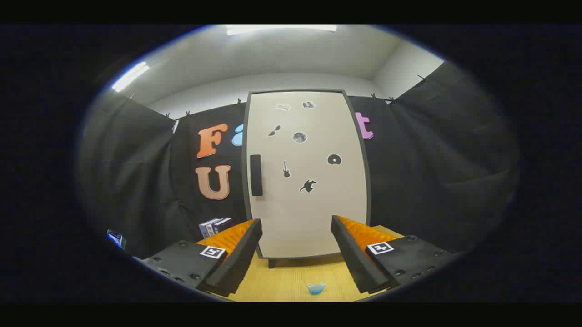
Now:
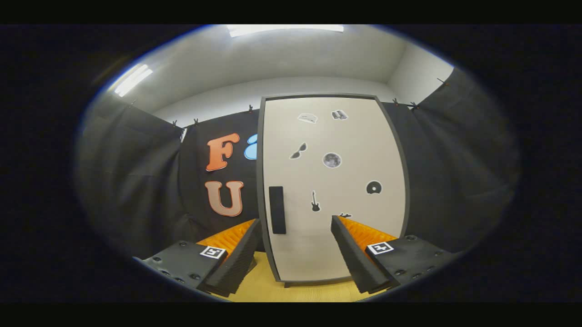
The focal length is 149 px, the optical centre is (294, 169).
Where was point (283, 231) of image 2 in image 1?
[261, 196]
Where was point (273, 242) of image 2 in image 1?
[253, 203]
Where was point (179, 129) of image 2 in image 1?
[172, 120]
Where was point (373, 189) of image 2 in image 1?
[334, 160]
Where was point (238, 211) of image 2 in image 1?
[225, 194]
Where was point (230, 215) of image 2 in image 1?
[218, 198]
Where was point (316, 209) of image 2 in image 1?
[287, 175]
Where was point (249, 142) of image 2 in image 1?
[236, 131]
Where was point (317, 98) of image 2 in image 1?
[292, 92]
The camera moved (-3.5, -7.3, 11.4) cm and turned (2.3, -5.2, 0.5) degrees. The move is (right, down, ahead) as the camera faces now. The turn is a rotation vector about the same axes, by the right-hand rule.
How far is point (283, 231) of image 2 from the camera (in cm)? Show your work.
In image 1: (261, 196)
Lens distortion: too large to triangulate
Estimated depth ≈ 32.6 cm
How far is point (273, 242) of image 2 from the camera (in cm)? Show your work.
In image 1: (253, 203)
Lens distortion: too large to triangulate
Estimated depth ≈ 34.4 cm
